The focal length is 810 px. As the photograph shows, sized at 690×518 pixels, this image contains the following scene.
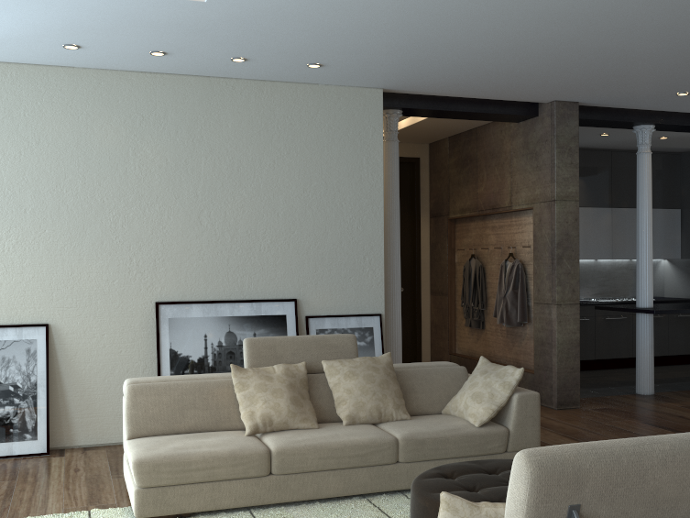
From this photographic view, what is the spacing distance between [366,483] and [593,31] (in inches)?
132

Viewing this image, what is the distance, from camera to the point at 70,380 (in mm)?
6418

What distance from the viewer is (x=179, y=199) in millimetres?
6701

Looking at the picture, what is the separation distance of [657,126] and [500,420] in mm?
4850

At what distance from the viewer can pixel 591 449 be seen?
2.11 m

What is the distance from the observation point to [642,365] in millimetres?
8675

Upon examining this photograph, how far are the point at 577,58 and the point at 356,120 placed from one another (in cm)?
196

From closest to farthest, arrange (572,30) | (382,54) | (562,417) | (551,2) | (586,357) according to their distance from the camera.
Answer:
(551,2)
(572,30)
(382,54)
(562,417)
(586,357)

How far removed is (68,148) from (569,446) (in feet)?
17.4

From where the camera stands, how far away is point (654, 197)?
11461 mm

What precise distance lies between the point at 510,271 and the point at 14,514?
5.54m

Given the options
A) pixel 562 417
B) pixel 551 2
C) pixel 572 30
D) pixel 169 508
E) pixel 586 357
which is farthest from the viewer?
pixel 586 357

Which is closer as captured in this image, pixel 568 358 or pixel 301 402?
pixel 301 402

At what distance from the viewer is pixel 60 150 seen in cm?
641

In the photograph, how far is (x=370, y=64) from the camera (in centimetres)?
642

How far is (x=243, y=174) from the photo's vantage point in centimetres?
687

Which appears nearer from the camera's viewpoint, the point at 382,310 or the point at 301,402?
the point at 301,402

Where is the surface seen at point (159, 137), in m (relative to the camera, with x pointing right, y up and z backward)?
(-1.50, 0.99, -6.66)

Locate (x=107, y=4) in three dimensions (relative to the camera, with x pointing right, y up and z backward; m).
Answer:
(-1.42, 1.52, -4.92)

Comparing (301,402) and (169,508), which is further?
(301,402)

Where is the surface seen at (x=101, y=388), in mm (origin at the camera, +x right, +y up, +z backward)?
(-1940, -1030, -6490)

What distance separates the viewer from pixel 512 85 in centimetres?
719

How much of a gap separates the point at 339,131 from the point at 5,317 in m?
3.12
